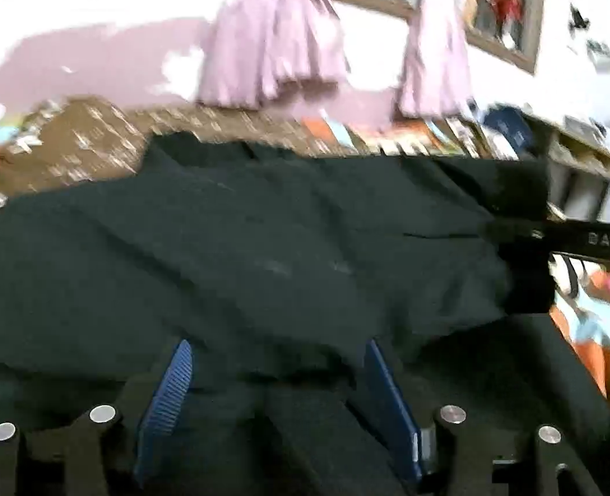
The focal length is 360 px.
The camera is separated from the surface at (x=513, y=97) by 140 centimetres.
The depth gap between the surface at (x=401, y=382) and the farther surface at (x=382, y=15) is 97 centimetres.
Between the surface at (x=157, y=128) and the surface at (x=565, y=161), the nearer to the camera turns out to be the surface at (x=157, y=128).
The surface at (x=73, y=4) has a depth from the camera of 69 centimetres.
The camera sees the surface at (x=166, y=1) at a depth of 81 centimetres.
